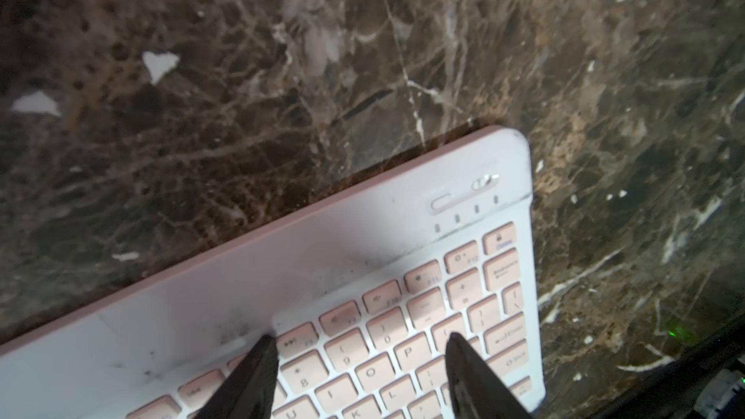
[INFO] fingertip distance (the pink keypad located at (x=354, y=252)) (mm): 32
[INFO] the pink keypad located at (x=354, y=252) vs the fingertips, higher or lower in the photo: higher
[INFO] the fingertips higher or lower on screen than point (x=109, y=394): higher
